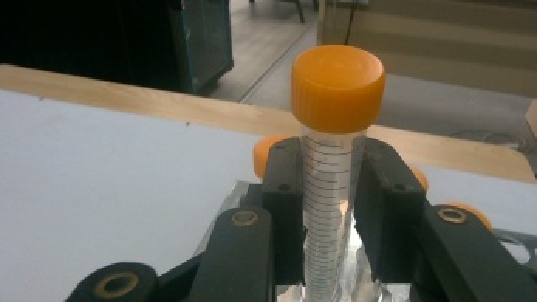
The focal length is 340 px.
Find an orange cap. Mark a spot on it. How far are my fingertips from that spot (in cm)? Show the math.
Where the fingertips would meet: pixel (330, 196), depth ≈ 11.2 cm
Orange cap: pixel (344, 113), depth ≈ 6.6 cm
Ahead = object depth - fingertip depth = 6.6 - 11.2 = -4.6 cm
Right of the fingertips ≈ -0.1 cm
Down from the fingertips ≈ -2.0 cm
Distance = √(ahead² + right² + down²) = √((-4.6)² + (-0.1)² + (-2.0)²) = 5.0 cm
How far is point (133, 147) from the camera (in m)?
0.344
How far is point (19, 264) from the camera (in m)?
0.232
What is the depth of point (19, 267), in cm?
23.1
